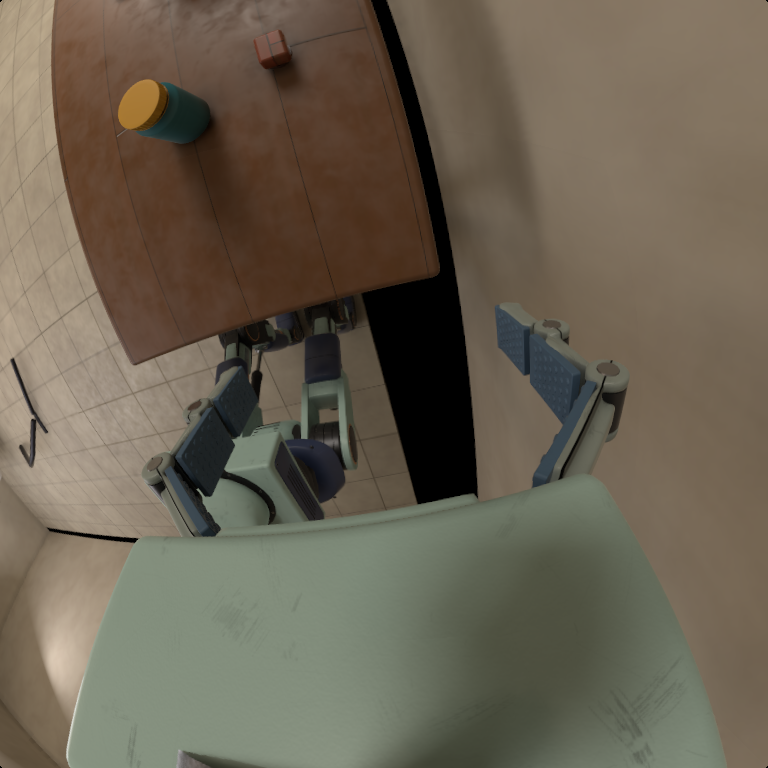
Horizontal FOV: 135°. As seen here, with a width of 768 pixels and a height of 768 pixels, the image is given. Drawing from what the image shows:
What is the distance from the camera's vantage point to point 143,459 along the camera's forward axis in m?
1.735

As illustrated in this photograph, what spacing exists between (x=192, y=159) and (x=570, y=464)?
0.547 metres

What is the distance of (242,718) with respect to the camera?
22mm

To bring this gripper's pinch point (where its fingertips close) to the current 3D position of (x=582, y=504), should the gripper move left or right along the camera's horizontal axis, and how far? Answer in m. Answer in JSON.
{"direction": "right", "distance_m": 0.037}

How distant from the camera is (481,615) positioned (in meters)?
0.031

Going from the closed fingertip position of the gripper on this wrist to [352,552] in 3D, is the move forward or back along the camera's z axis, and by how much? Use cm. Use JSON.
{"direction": "back", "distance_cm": 12.7}

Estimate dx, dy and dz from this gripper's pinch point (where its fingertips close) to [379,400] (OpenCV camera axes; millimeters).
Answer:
(-13, 94, 1389)

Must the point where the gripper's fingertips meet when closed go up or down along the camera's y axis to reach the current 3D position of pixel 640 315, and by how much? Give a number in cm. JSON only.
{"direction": "up", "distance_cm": 6.4}

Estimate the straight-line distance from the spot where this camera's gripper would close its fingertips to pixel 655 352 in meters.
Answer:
0.331

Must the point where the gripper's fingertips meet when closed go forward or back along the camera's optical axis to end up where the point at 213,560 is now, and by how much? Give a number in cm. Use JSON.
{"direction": "back", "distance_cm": 12.5}

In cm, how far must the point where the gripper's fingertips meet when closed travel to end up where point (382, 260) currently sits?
31.8

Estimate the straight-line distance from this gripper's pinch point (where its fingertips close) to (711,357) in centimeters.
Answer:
30.9

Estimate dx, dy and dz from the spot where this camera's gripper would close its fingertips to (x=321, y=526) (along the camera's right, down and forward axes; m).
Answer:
(-0.003, 0.041, -0.115)

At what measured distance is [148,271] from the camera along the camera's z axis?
41.9 centimetres

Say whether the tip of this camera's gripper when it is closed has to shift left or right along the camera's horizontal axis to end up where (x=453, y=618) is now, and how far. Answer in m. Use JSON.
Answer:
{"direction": "right", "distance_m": 0.017}

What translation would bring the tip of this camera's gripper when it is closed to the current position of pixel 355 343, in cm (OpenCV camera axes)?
(-11.5, -16.0, 123.1)

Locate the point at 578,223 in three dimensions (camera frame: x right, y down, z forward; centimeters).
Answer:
(27.0, -22.3, 35.9)

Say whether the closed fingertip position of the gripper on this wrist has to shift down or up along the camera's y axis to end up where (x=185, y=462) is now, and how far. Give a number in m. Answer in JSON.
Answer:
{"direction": "down", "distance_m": 0.046}

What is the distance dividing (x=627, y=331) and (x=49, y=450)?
3543mm

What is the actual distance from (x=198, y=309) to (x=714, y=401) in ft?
2.234
